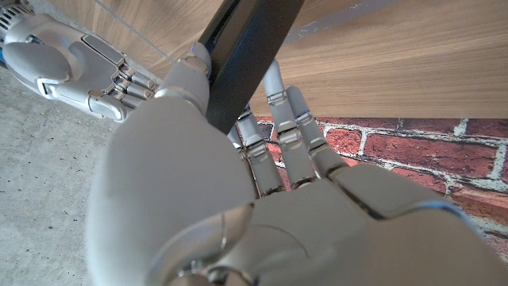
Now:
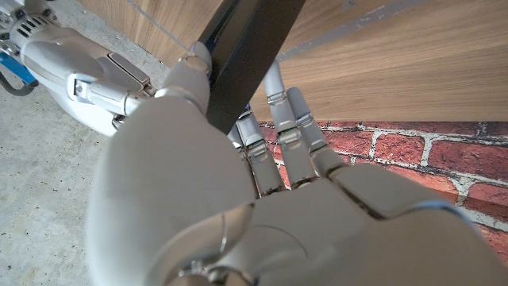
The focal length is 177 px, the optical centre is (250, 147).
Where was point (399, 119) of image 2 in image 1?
[344, 115]
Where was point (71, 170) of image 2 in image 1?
[21, 169]
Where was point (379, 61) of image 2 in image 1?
[321, 66]
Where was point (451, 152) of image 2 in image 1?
[379, 143]
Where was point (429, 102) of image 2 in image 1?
[362, 102]
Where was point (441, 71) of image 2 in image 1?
[366, 77]
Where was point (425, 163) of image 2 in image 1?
[361, 152]
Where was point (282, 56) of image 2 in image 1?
hidden
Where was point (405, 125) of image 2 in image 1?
[348, 121]
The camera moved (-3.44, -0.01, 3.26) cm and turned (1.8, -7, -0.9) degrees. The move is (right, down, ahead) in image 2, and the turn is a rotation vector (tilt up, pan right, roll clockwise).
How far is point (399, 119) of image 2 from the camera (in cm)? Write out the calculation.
In image 1: (344, 115)
Lens distortion: small
With the camera's turn undone = (344, 115) rotated by (-1.8, 7, 0.9) degrees = (374, 120)
Disparity in x = 374 - 399 = -25 px
Pixels from centre = 374 - 250 = 124 px
Depth = (focal length * move right - pixels from centre * move ahead) / disparity = (177 * (-3.44) - 124 * 3.26) / (-25) = (-608.88 - 404.24) / (-25) = -1013.12 / (-25) = 40.5 cm
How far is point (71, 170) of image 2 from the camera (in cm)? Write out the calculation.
In image 1: (21, 169)
Lens distortion: small
With the camera's turn undone = (21, 169) rotated by (-1.8, 7, 0.9) degrees = (70, 168)
Disparity in y = 168 - 170 = -2 px, too small to triangulate
Depth by eye ≈ 57.4 cm
